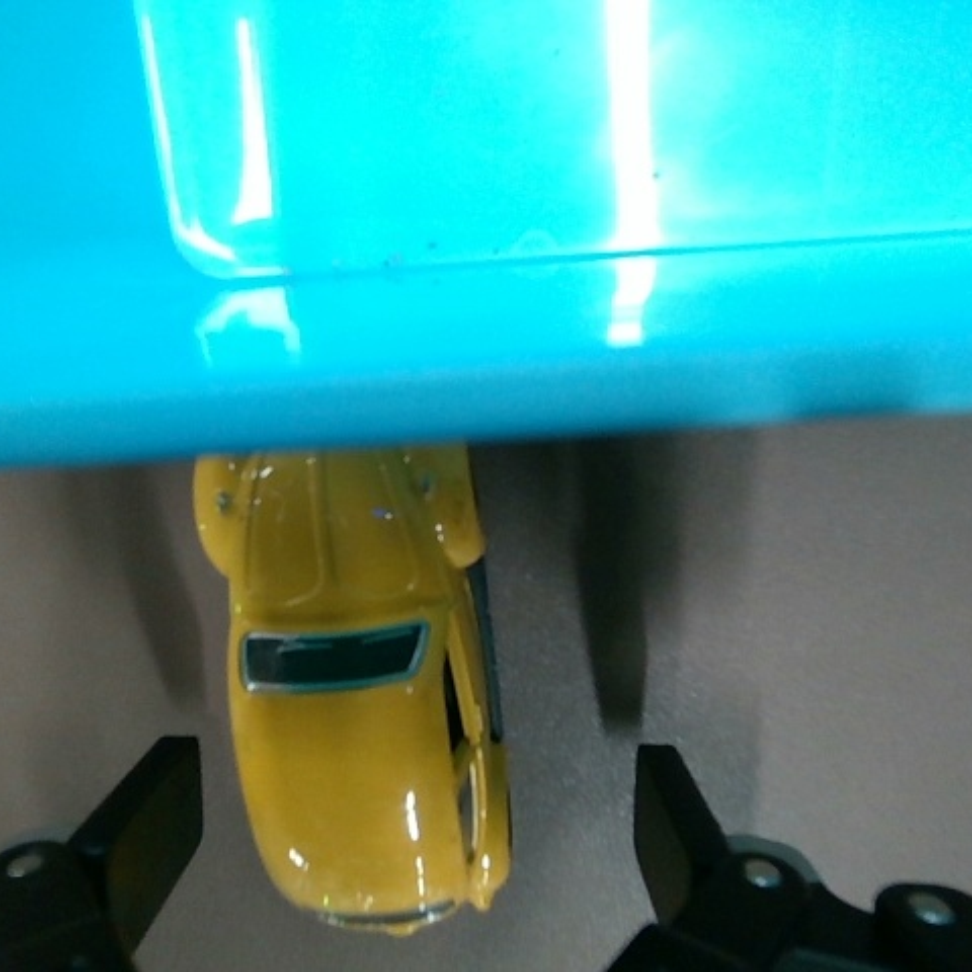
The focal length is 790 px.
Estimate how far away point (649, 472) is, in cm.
14.5
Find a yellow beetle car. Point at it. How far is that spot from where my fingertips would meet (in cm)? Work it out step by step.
Where the fingertips would meet: at (418, 791), depth ≈ 16.4 cm
Yellow beetle car: at (365, 707), depth ≈ 12.3 cm
Ahead = object depth − fingertip depth = 12.3 − 16.4 = -4.1 cm
Right of the fingertips ≈ -0.6 cm
Down from the fingertips ≈ -2.9 cm
Straight-line distance = √(ahead² + right² + down²) = √((-4.1)² + (-0.6)² + (-2.9)²) = 5.1 cm
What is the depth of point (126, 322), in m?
0.12
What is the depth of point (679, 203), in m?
0.13
